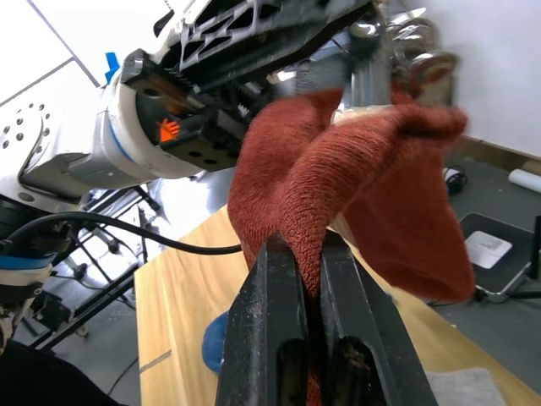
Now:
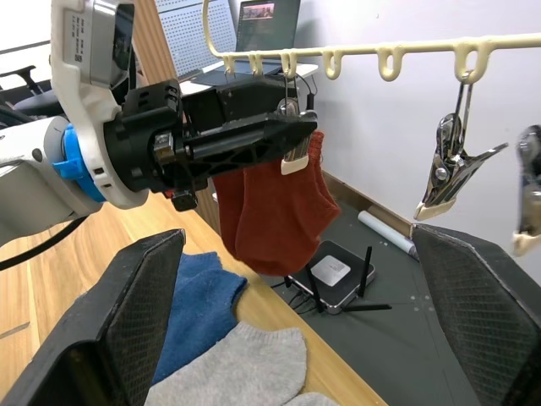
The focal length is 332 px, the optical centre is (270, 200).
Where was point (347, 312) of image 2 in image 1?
[517, 299]
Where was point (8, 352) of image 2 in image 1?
[157, 382]
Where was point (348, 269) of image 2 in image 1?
[509, 245]
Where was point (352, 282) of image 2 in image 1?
[517, 261]
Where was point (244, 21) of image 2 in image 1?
out of view
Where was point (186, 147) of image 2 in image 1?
moved
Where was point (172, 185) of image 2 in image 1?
moved
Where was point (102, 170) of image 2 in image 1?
moved
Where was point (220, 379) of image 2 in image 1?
out of view
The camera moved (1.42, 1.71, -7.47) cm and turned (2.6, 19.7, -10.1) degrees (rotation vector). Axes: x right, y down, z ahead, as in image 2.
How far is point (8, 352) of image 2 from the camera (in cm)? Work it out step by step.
Same point in image 1: (157, 382)
Lens distortion: too large to triangulate
Depth by eye ≈ 37.9 cm
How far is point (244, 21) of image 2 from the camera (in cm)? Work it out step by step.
Same point in image 1: out of view, so can't triangulate
Depth by eye ≈ 119.2 cm
